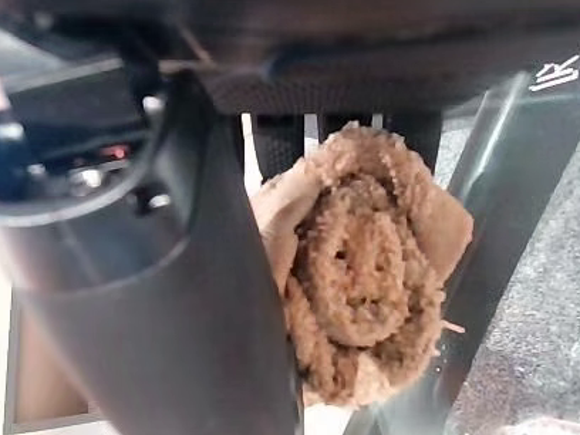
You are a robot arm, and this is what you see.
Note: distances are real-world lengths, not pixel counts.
* **the point at (198, 255) / the point at (380, 58) distance:** 0.04 m.
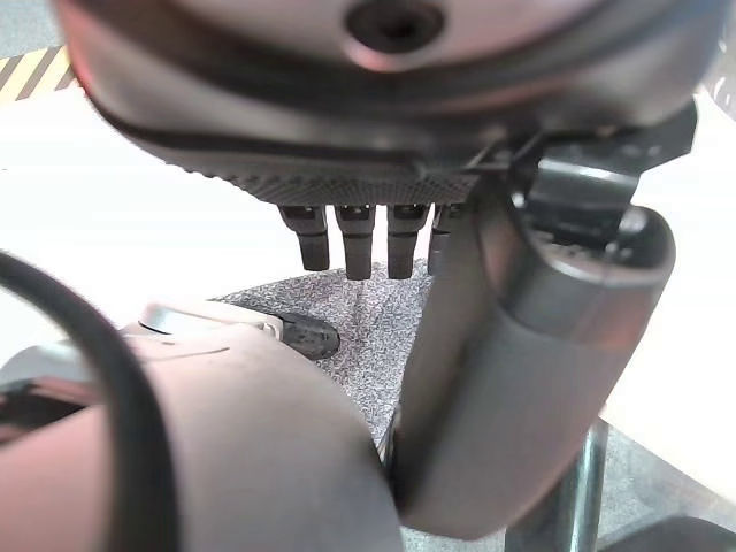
* **the point at (465, 60) / the point at (304, 416) distance:** 0.07 m.
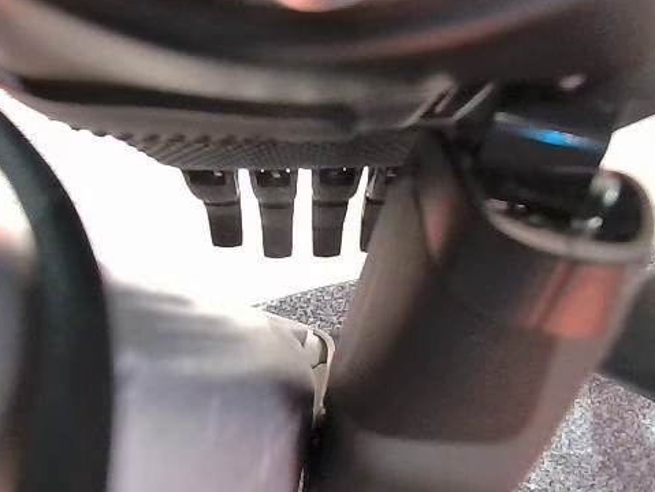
* **the point at (119, 406) / the point at (402, 328) distance:** 0.04 m.
